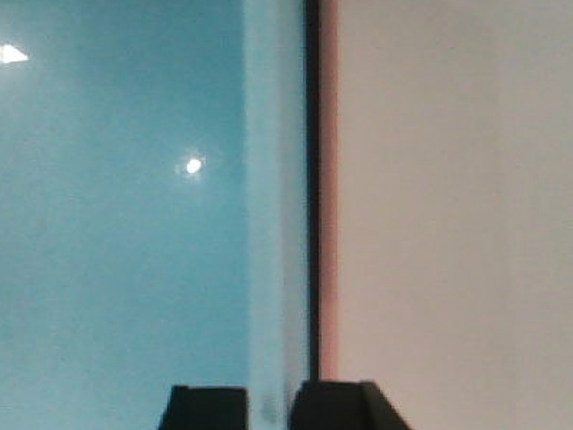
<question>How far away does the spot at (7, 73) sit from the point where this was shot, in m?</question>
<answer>0.223 meters</answer>
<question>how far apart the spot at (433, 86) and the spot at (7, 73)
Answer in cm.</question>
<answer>14.4 centimeters</answer>
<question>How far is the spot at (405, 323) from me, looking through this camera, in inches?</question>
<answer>9.9 inches</answer>
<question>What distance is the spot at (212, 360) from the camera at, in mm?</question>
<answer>222 millimeters</answer>
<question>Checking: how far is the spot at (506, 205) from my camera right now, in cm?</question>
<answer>24.9 centimeters</answer>
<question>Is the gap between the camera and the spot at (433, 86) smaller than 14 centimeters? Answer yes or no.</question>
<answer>no</answer>
